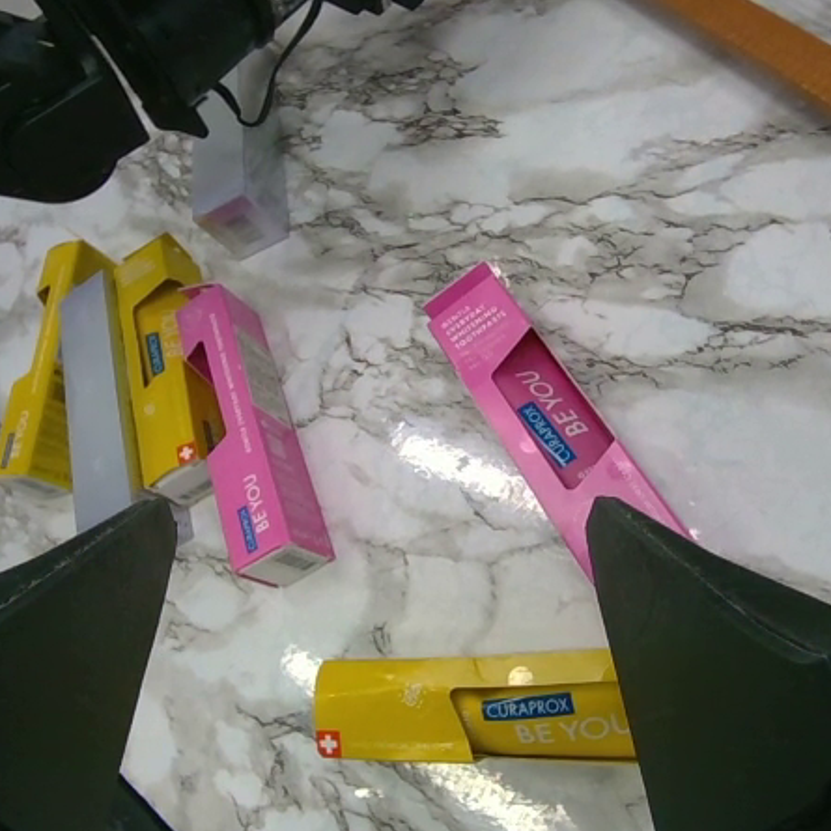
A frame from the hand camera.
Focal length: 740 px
Prompt: Camera distance of the yellow carton at <34, 437>? Measure in centimetres.
Response: 41.9 cm

Prompt: Fingertips to the pink carton at <570, 456>, what's the distance? Measure in centimetres.
Response: 14.5 cm

Prompt: Should the TCP slide left or right to align with the yellow carton at <34, 437>?
Response: left

